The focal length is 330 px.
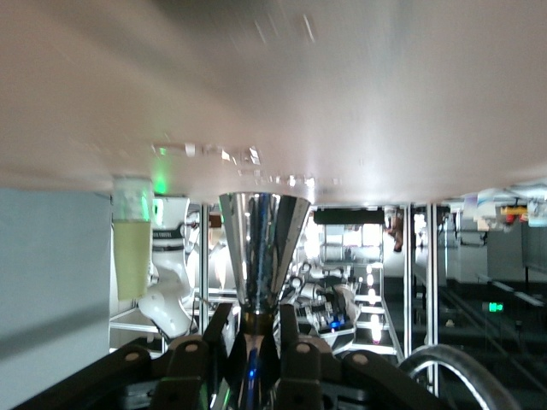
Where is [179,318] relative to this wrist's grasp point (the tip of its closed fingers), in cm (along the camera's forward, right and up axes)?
(88.1, -29.4, -28.5)

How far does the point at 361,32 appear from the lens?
0.451ft

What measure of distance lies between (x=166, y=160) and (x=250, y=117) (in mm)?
219

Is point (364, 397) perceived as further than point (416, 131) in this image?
No

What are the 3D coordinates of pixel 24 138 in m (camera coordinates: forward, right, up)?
(0.315, -0.241, 0.067)

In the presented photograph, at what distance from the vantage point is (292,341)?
12.5 centimetres

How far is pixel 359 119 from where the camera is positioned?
260 mm

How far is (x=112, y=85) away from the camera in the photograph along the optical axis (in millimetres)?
193

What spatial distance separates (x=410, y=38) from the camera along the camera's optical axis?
14.3cm

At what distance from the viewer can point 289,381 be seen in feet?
0.304

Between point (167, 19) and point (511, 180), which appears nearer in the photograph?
point (167, 19)

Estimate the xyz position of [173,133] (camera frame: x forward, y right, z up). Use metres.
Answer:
(0.302, -0.093, 0.069)

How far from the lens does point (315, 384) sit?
9.2cm

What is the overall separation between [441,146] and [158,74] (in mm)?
303

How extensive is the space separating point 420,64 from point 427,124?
0.393ft

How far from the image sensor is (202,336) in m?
0.130

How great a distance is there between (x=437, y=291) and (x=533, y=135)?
1382 millimetres

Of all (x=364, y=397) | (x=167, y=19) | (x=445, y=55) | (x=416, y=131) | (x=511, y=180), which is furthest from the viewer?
(x=511, y=180)

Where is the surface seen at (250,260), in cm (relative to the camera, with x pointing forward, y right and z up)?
(13.2, -1.0, -2.0)

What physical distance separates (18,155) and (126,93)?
294 millimetres

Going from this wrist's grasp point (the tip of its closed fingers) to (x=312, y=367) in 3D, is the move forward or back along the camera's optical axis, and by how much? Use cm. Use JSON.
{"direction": "back", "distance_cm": 5.9}

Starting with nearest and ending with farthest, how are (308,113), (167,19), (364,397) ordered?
(364,397) → (167,19) → (308,113)

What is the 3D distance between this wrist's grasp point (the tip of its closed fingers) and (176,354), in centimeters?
5.7

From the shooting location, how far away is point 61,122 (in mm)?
265

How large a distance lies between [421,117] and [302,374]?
224 mm

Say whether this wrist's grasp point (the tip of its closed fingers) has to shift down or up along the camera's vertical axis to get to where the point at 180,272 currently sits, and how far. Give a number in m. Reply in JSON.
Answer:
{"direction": "down", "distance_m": 0.155}

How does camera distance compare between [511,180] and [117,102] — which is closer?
[117,102]
